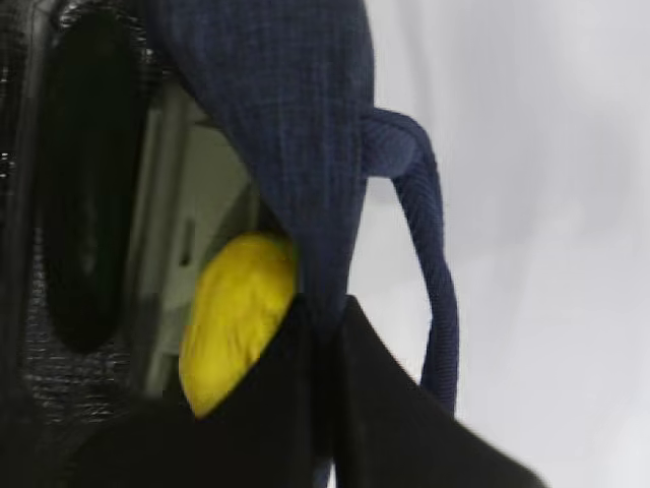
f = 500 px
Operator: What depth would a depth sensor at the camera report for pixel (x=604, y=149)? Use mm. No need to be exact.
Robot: 287
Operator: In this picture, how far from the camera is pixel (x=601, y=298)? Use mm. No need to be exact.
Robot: 294
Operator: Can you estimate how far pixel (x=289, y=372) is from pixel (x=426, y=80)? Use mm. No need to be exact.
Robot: 233
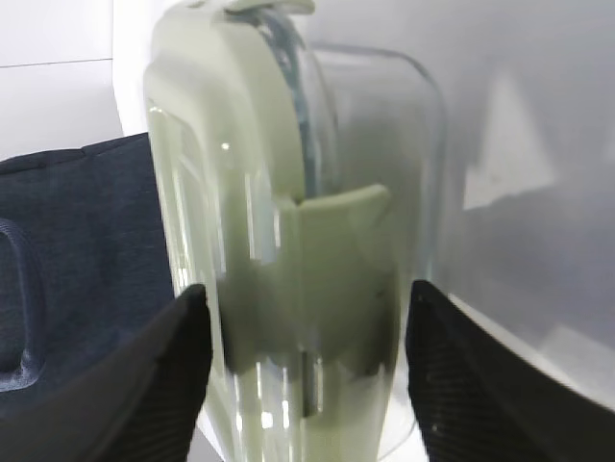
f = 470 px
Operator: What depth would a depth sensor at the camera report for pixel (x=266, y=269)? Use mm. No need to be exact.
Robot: 82
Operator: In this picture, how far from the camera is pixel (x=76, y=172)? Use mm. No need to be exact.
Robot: 395
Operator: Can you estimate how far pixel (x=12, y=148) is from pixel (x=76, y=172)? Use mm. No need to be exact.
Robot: 566
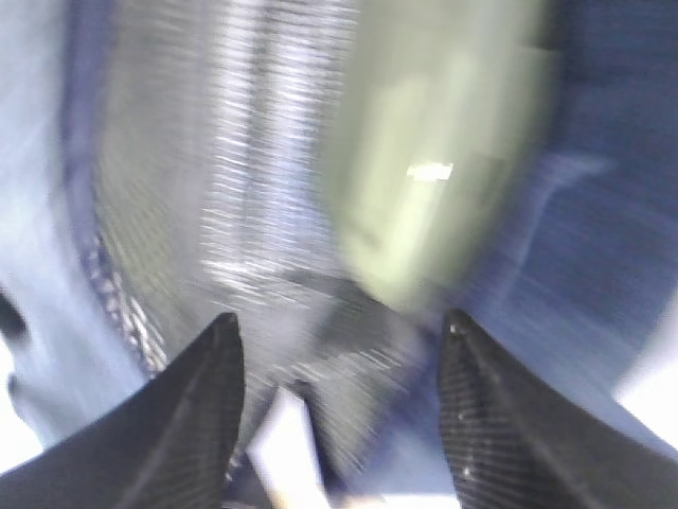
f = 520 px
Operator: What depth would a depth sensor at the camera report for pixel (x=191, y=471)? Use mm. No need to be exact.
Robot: 83
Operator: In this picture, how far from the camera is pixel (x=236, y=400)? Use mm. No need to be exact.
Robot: 111
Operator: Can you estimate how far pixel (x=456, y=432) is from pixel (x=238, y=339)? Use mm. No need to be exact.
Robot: 49
